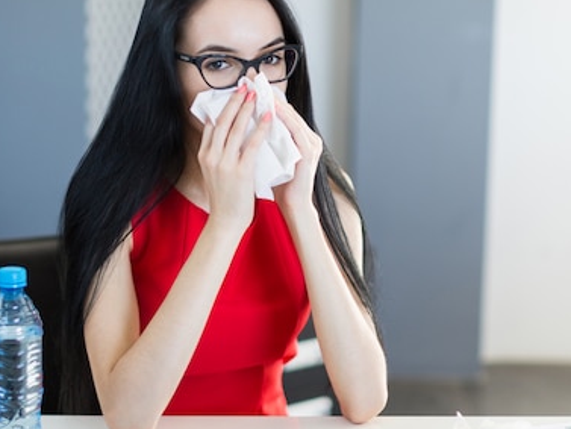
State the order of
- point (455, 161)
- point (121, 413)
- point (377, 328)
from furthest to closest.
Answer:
point (455, 161), point (377, 328), point (121, 413)

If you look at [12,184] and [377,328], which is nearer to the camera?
[377,328]

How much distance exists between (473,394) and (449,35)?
1.19 metres

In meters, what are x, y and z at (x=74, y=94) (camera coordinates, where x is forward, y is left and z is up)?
(2.87, 0.59, 0.34)

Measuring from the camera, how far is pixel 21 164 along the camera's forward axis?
113 inches

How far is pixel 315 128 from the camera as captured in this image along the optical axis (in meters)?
1.59

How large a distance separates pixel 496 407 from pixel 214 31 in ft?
7.25

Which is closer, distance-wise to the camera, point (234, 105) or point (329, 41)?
point (234, 105)

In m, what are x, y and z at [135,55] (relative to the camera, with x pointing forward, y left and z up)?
(1.53, 0.22, 0.24)

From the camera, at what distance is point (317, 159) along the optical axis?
1.46 m

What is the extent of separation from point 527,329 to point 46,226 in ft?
6.04

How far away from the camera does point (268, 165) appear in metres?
1.42

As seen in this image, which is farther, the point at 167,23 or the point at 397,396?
the point at 397,396

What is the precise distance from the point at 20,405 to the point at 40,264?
1.78ft

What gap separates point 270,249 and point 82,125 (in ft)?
4.67

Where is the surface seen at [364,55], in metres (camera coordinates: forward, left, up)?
(3.38, -0.26, 0.52)

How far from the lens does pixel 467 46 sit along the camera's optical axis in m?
3.36

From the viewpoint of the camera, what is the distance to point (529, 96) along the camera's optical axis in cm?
366

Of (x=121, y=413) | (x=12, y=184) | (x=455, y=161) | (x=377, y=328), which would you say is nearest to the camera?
(x=121, y=413)

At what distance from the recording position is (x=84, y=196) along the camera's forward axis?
61.2 inches

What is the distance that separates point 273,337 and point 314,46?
2162 mm

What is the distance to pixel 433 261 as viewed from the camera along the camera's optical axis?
3.49 meters

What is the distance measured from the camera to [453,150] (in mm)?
3420
